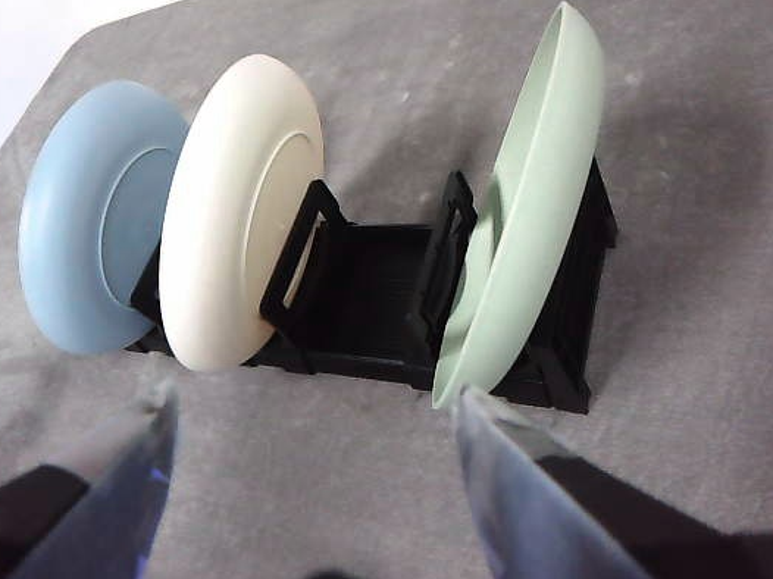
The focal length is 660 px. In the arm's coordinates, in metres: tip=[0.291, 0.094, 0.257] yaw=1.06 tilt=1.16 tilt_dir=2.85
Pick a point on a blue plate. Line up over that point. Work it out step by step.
Blue plate: at (106, 163)
Spot straight below the gripper: below the image
Gap right in the image: about -0.192 m
Gap up in the image: about 0.273 m
Image right, in the arm's axes = (cos(yaw), sin(yaw)) = (cos(1.06), sin(1.06)) = (0.489, 0.872)
Image up, in the arm's axes = (-sin(yaw), cos(yaw)) = (-0.872, 0.489)
Move = gap right * image right + gap up * image up = -0.192 * (0.489, 0.872) + 0.273 * (-0.872, 0.489) = (-0.332, -0.034) m
Target = tip + move = (0.291, 0.094) + (-0.332, -0.034) = (-0.041, 0.060) m
Distance to move = sqrt((-0.332)^2 + (-0.034)^2) = 0.334 m
Lined up already (within 0.02 m)? 0.334 >= 0.02, so no
